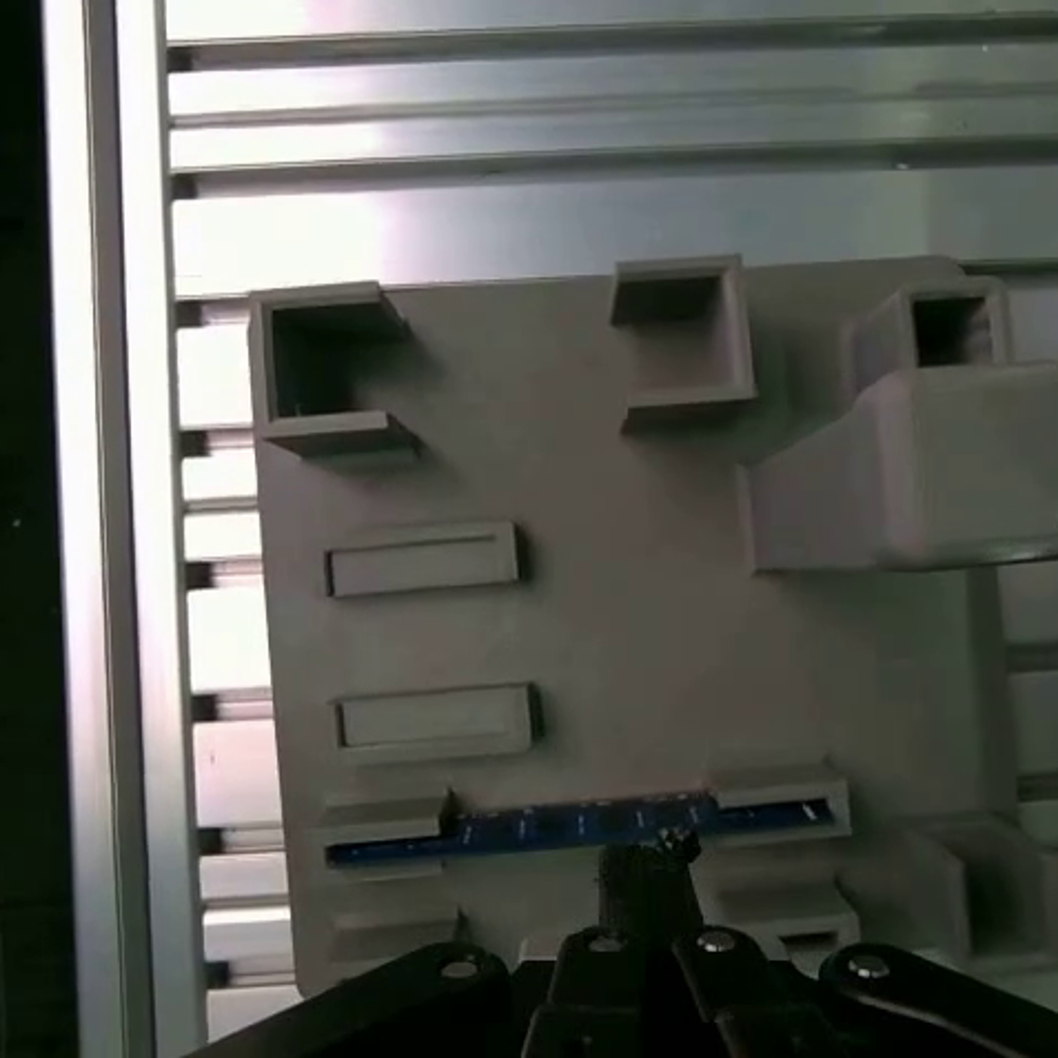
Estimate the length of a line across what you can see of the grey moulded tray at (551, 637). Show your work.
Actual span ≈ 21.8 cm
Opposite edges: (268, 633), (997, 607)
Apparent span = √((997 − 268)² + (633 − 607)²) = 729 px
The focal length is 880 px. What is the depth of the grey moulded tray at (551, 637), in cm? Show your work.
Depth = focal length × actual span ÷ apparent span = 880 × 21.8 ÷ 729 = 26.3 cm
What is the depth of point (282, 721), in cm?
25.7
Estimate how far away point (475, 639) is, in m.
0.26
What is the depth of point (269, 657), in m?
0.26
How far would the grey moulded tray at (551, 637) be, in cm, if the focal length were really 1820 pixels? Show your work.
Depth = focal length × actual span ÷ apparent span = 1820 × 21.8 ÷ 729 = 54.4 cm
